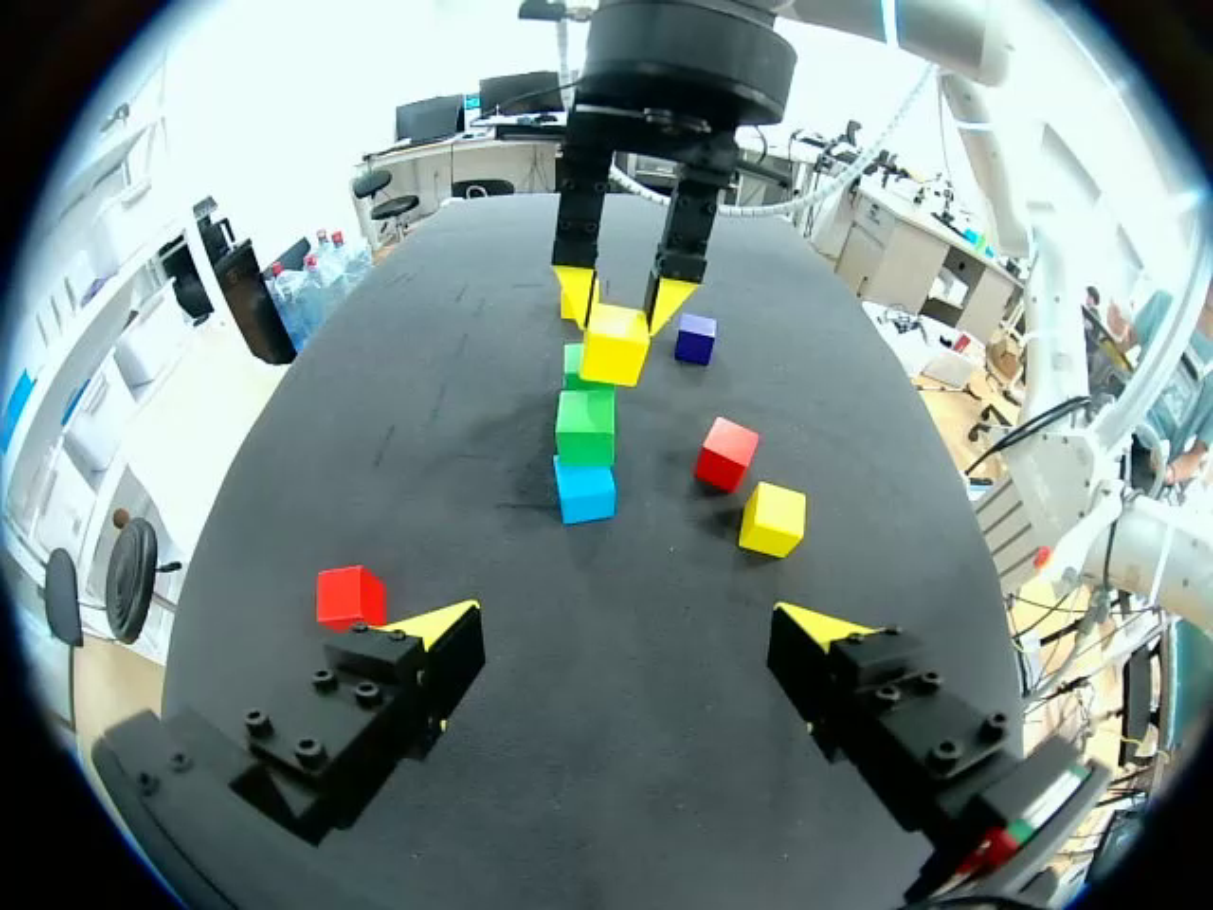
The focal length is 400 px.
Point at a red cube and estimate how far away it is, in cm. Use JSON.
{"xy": [726, 454], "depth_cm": 23.5}
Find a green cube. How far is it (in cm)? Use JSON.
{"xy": [588, 408], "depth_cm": 21.0}
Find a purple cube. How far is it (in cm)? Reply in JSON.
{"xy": [696, 330], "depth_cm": 31.0}
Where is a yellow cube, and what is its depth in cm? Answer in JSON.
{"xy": [778, 510], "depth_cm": 21.4}
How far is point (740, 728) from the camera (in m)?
0.167
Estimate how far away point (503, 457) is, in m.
0.260
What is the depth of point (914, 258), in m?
1.361
